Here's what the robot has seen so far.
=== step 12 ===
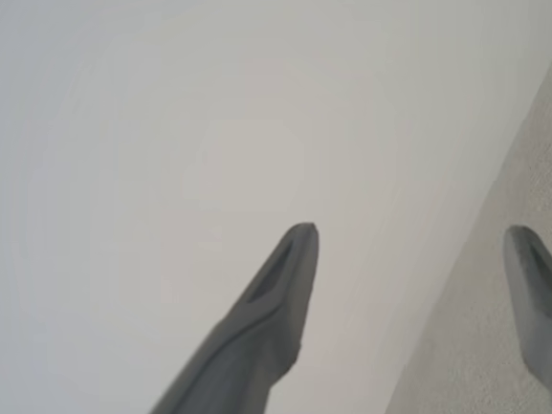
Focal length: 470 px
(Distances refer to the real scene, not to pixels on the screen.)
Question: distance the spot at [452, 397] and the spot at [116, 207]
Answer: around 515 mm

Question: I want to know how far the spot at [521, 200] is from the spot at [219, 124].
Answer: around 407 mm

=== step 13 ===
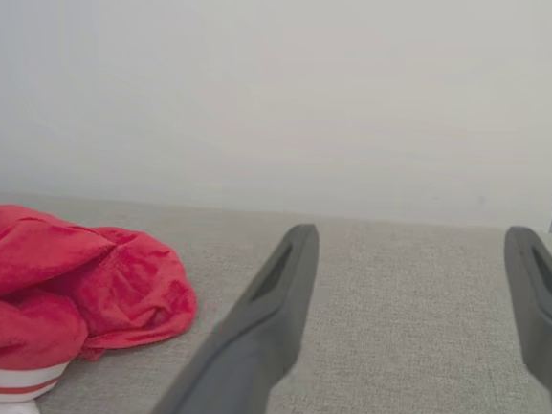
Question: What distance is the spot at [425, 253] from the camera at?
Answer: around 408 mm

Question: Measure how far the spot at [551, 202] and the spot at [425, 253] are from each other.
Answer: around 321 mm

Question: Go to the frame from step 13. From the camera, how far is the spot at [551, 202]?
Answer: around 602 mm

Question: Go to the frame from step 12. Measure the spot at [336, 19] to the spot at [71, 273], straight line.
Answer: around 538 mm

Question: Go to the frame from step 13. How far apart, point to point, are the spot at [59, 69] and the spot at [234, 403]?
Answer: around 641 mm

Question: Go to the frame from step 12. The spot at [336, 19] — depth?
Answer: around 536 mm

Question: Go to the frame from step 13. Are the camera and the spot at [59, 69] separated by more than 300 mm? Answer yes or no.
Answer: yes

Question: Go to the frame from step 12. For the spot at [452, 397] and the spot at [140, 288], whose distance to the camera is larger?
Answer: the spot at [140, 288]

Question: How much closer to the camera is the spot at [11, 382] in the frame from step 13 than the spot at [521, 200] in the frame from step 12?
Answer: 48 mm

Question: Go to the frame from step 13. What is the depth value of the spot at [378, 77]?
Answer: around 571 mm

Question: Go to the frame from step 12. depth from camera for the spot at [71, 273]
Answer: around 797 mm

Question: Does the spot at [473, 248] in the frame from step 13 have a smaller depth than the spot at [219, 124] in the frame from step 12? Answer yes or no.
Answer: yes

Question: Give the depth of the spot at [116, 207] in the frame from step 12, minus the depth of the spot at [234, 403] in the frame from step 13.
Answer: 641 mm

